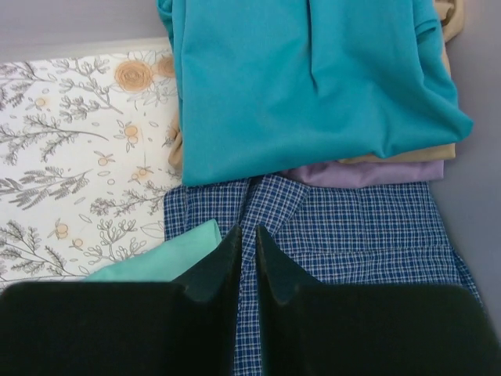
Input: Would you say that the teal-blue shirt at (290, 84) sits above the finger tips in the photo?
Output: Yes
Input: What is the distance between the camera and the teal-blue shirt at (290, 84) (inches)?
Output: About 10.3 inches
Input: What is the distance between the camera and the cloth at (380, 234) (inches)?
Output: About 12.1 inches
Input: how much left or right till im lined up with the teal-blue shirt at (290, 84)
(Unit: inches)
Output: Right 1.3 inches
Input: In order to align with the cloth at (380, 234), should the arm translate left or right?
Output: Right
